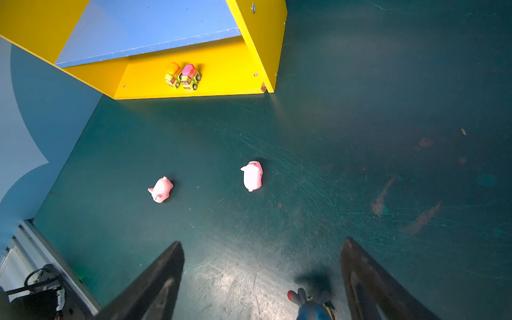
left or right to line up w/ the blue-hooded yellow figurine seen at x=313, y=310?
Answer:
right
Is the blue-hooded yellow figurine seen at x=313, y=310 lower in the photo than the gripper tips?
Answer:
yes
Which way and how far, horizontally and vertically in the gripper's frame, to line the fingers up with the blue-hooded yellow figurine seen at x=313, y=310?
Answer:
right 6.2 cm, down 14.6 cm
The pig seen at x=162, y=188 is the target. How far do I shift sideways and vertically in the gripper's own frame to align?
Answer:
left 18.4 cm, down 14.0 cm
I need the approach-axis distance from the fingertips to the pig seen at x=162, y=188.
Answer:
22.3 cm
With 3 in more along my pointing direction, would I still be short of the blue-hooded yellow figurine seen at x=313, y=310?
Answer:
no
